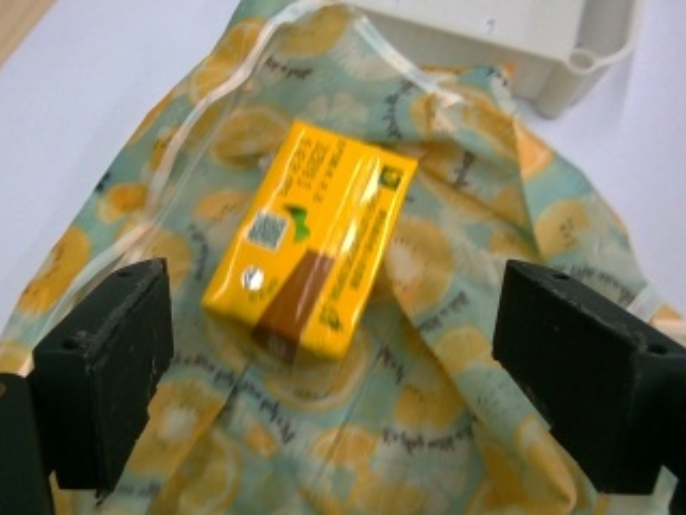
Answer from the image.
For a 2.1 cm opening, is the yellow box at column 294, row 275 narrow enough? no
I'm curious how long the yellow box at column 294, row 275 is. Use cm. 6.5
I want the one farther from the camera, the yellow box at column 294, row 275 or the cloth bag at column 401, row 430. cloth bag
